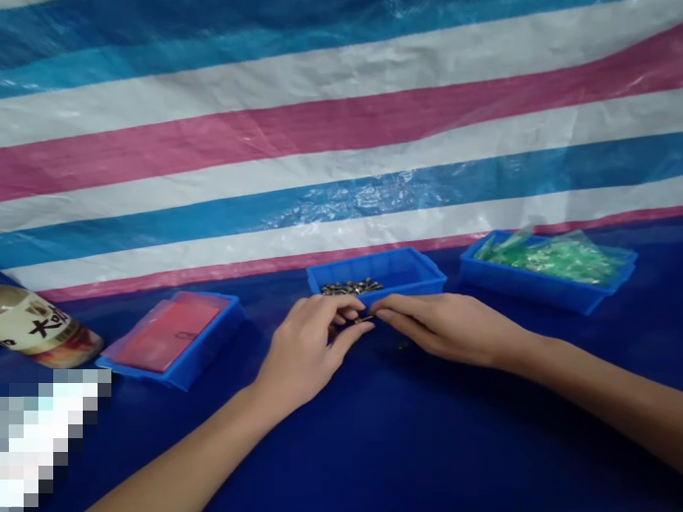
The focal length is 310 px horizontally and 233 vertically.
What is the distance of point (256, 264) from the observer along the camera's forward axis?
1.661 ft

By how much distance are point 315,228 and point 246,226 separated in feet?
0.366

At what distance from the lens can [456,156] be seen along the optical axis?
18.72 inches

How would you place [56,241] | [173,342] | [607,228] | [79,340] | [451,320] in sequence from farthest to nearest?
[607,228]
[56,241]
[79,340]
[173,342]
[451,320]

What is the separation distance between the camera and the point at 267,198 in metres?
0.495

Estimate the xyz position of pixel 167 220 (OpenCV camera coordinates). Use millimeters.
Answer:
(-270, -70, 474)

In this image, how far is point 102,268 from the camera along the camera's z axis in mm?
481

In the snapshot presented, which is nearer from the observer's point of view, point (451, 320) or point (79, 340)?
point (451, 320)

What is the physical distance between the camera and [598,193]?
1.590ft

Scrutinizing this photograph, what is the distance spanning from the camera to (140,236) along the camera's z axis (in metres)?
0.479

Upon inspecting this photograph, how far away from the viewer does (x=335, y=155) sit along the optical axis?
0.465 meters

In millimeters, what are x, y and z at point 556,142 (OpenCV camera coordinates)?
(273, -187, 459)

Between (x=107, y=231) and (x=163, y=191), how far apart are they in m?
0.127

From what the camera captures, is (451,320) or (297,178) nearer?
(451,320)

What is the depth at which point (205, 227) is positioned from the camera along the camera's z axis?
19.51 inches

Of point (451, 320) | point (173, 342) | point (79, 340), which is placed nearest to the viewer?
point (451, 320)

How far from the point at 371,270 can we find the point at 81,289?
1.599 ft

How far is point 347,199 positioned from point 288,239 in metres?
0.122

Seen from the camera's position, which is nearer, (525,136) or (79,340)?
(79,340)

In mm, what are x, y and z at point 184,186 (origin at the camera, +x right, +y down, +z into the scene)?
(-227, -127, 453)

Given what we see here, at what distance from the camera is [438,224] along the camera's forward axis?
504mm

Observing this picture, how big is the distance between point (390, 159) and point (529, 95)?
0.560ft

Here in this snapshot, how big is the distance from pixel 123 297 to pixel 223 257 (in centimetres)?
21.0
